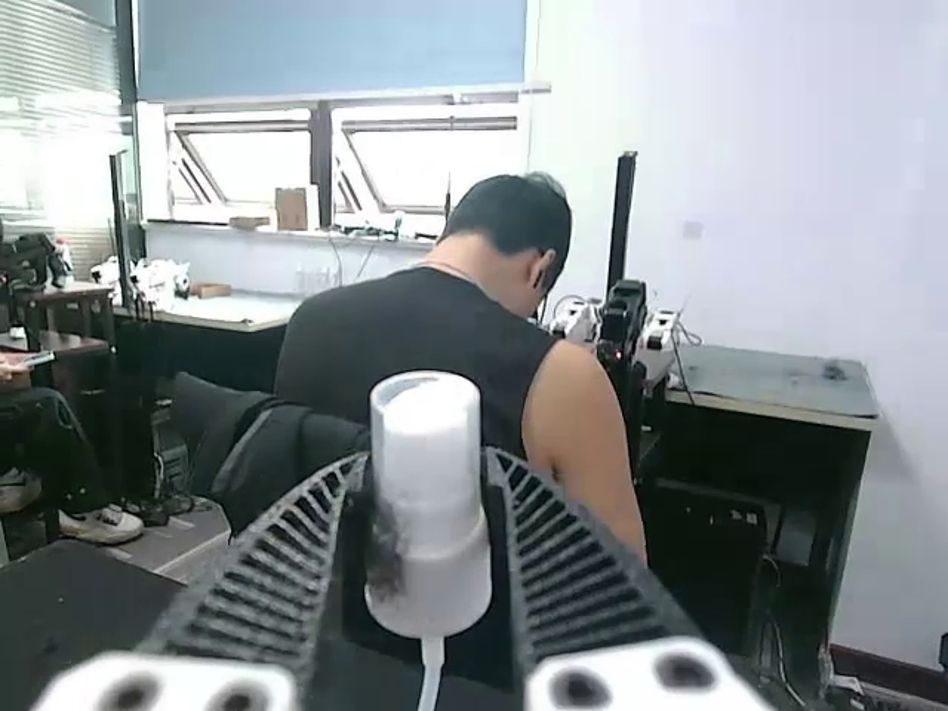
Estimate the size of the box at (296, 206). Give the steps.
Physical size ≈ 13.5 cm
Endpoints: (296, 188), (298, 229)
Apparent size = √((298 - 296)² + (229 - 188)²) = 41 px
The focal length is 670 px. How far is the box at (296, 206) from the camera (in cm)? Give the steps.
Distance from the camera = focal length × physical size / apparent size = 670 × 13.5 / 41 = 220.6 cm
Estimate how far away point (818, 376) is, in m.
1.45
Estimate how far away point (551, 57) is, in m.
1.74
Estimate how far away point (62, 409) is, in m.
1.82
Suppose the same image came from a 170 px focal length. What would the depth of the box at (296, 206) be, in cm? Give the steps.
Distance from the camera = focal length × physical size / apparent size = 170 × 13.5 / 41 = 56.0 cm
